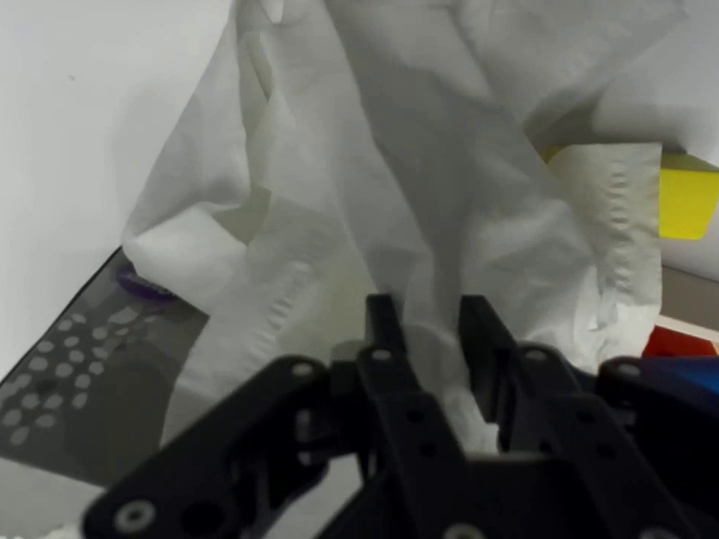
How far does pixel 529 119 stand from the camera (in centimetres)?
23.8

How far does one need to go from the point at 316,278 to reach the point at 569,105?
0.14 metres

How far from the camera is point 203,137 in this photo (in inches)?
7.84

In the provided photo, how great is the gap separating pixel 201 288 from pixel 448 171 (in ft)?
0.33

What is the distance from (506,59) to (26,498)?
0.754 ft

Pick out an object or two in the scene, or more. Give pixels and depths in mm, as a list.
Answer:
- napkin (395,195): 172 mm

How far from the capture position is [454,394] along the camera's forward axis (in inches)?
6.10

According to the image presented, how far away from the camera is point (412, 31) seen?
0.21 metres

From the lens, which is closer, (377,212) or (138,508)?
(138,508)

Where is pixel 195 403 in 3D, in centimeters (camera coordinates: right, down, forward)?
(-5.0, 4.1, 16.6)

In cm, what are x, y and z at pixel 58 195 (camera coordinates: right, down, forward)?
(-14.3, -3.6, 25.3)

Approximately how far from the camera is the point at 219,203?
0.18 m

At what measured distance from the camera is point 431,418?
0.10 meters

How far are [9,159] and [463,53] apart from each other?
20.6 centimetres

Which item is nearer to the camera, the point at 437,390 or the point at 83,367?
the point at 437,390

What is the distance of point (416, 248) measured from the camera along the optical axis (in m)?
0.17

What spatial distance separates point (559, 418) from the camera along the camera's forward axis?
100mm

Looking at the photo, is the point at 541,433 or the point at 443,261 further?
the point at 443,261
